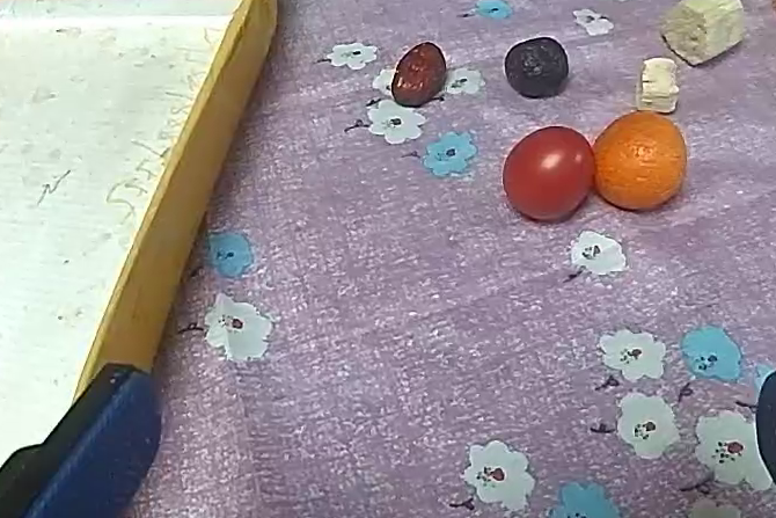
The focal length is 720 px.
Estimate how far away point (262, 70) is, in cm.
30.2
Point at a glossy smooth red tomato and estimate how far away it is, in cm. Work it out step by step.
Position in the image: (554, 165)
Opposite edges: (548, 126), (548, 220)
Size in the image = 220 - 126 = 94 px
Actual size ≈ 3.0 cm
Distance from the camera = focal length × actual size / size in the image = 720 × 3.0 / 94 = 23.0 cm
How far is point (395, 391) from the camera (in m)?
0.192
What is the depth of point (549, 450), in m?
0.178
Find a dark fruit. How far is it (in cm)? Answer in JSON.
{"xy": [534, 65], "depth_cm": 27.9}
